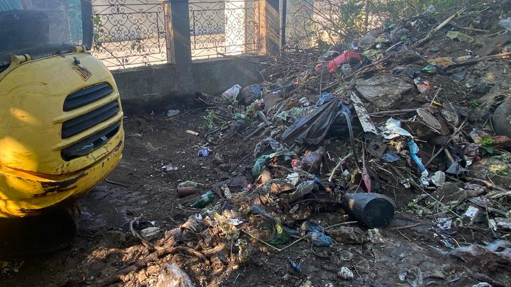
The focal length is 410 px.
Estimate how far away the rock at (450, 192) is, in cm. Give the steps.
Edges: (431, 195), (468, 195)
True size ≈ 33.7 cm
Size in pixels = 468 - 431 = 37 px
Distance from the camera = focal length * true size / size in pixels = 410 * 33.7 / 37 = 373.4 cm
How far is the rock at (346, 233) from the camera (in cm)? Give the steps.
Edges: (325, 233), (367, 236)
True size ≈ 33.6 cm
Size in pixels = sqrt((367 - 325)^2 + (236 - 233)^2) = 42 px
Distance from the camera = focal length * true size / size in pixels = 410 * 33.6 / 42 = 328.0 cm
